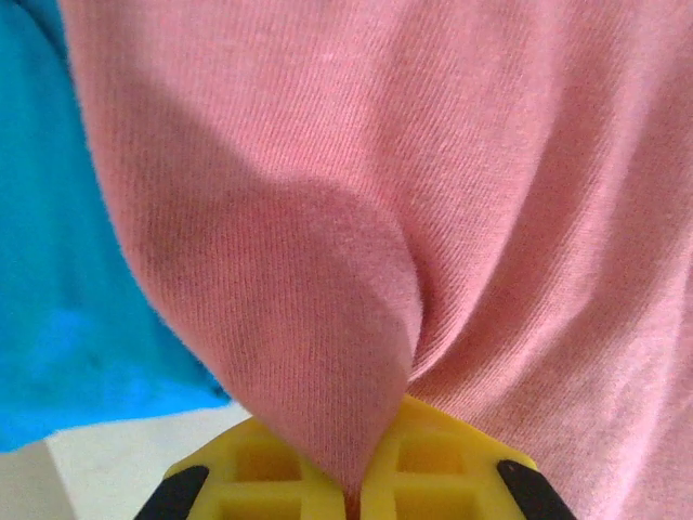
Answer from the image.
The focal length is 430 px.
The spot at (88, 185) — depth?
16.5 centimeters
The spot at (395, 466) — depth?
6.5 centimeters
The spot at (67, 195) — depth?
16.9 centimeters
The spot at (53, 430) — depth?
22.7 centimeters
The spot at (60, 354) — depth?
19.6 centimeters
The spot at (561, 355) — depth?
12.4 centimeters
